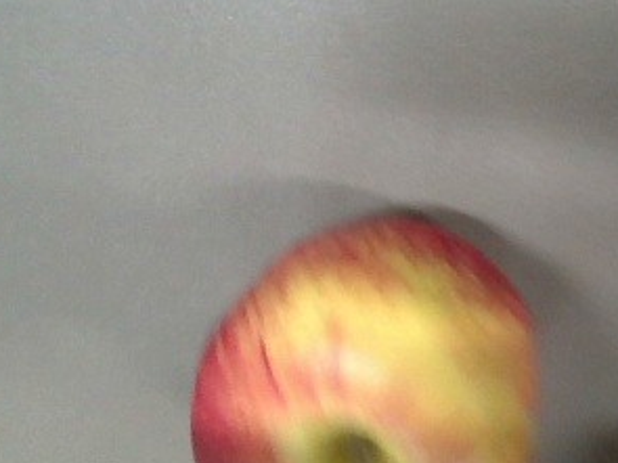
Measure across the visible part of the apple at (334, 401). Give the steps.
Physical span ≈ 6.5 cm
Opposite edges: (194, 395), (533, 410)
Span in pixels = √((533 − 194)² + (410 − 395)²) = 339 px
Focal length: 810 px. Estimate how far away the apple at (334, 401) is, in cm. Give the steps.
Depth = focal length × physical span / span in pixels = 810 × 6.5 / 339 = 15.5 cm
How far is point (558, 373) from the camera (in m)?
0.208
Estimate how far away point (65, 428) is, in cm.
23.3
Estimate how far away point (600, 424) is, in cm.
21.0
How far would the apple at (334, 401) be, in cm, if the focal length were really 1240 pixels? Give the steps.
Depth = focal length × physical span / span in pixels = 1240 × 6.5 / 339 = 23.8 cm
